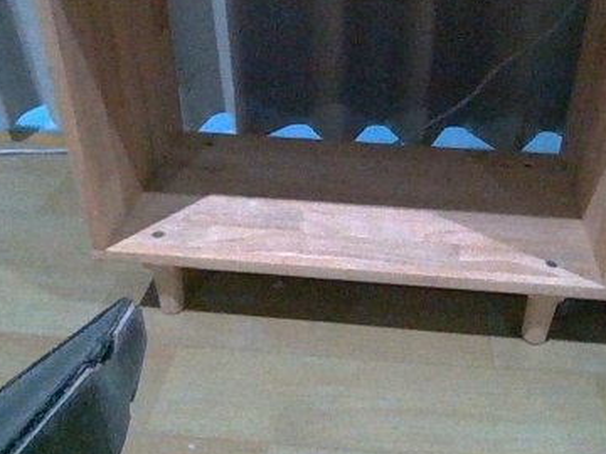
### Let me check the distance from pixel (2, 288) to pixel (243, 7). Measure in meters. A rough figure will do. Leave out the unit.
0.52

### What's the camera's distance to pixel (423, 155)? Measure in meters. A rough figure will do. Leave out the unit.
0.98

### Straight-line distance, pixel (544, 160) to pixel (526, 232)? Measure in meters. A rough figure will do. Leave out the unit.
0.20

